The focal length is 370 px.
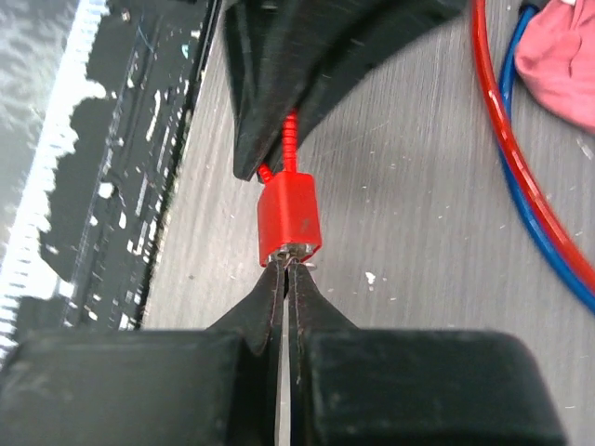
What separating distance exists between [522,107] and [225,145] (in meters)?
0.288

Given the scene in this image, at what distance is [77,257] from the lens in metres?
0.328

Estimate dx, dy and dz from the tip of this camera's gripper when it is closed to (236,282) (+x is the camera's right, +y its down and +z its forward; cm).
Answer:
(-4.8, 3.2, 17.7)

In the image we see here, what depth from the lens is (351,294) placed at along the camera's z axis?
325mm

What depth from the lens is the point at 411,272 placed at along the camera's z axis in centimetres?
32.7

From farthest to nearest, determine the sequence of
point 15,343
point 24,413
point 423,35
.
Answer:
point 15,343 > point 423,35 > point 24,413

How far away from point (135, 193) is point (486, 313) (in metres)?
0.336

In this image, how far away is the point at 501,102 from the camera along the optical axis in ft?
1.080

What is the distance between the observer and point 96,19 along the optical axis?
0.360m

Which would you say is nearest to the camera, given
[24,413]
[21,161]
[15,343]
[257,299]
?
[24,413]

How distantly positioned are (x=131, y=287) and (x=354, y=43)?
0.930ft

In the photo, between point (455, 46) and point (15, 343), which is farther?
point (455, 46)

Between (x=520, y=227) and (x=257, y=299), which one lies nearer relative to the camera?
(x=257, y=299)

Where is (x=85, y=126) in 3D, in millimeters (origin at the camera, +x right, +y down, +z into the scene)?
(-197, -96, 345)

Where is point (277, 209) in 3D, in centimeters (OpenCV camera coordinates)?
(-0.6, -0.7, 14.4)

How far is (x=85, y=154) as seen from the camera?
34.1 cm

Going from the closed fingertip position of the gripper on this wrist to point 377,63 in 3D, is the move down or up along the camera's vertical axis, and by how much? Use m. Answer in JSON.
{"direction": "up", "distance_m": 0.081}

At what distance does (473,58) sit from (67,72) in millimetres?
398

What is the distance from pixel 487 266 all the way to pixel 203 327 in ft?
0.854

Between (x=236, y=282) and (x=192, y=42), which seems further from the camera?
(x=192, y=42)

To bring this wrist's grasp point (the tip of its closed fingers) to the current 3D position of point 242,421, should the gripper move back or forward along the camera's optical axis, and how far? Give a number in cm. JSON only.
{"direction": "back", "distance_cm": 9.8}

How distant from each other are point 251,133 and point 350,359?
149 millimetres

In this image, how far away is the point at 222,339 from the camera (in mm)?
38

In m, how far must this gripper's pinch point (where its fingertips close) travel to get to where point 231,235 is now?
0.191

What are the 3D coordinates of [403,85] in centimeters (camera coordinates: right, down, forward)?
(10.8, -13.8, 35.2)

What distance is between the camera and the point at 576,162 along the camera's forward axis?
340 millimetres

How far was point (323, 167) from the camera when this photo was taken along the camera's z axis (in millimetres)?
341
